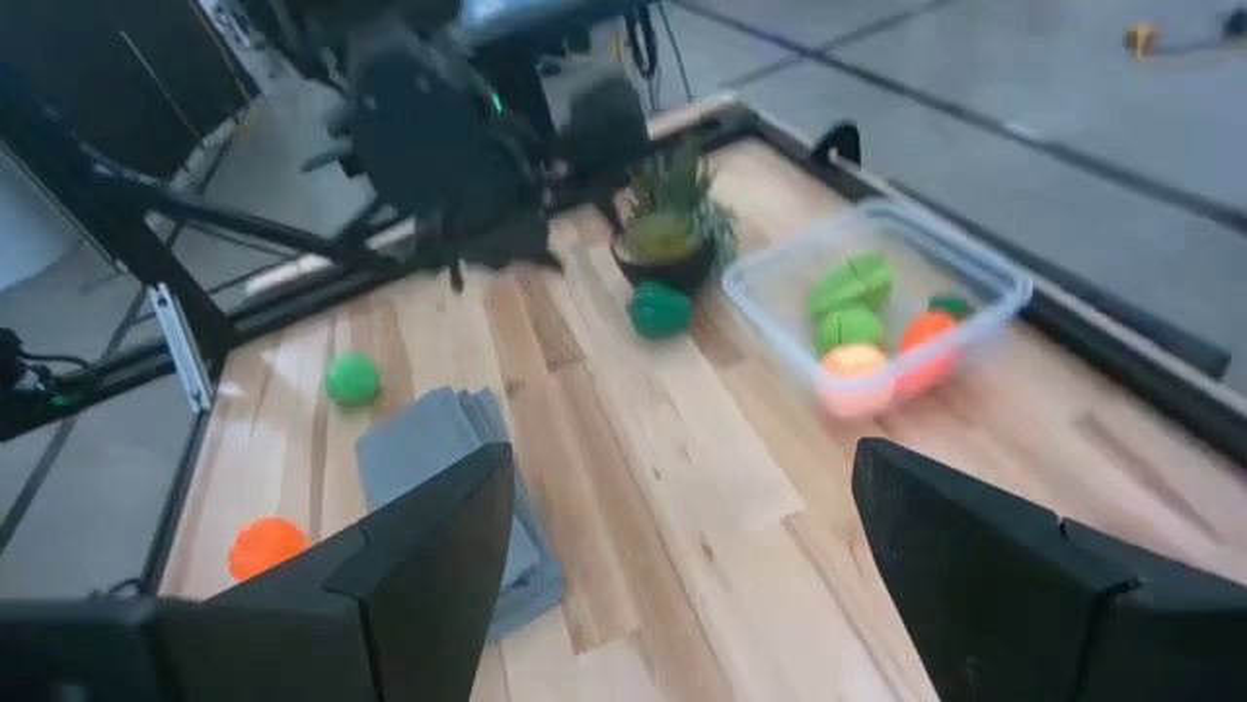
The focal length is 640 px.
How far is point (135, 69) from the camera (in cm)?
392.3
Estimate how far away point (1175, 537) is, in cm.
35.0
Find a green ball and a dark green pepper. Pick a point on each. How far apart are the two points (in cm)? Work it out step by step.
Green ball: at (353, 379), depth ≈ 61.2 cm
Dark green pepper: at (659, 309), depth ≈ 56.5 cm
Gap across the image ≈ 30.1 cm
Depth gap = 61.2 - 56.5 = 4.7 cm
Straight-line distance = √(gap across the image² + depth gap²) = √(30.1² + 4.7²) = 30.5 cm
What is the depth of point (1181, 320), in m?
1.499
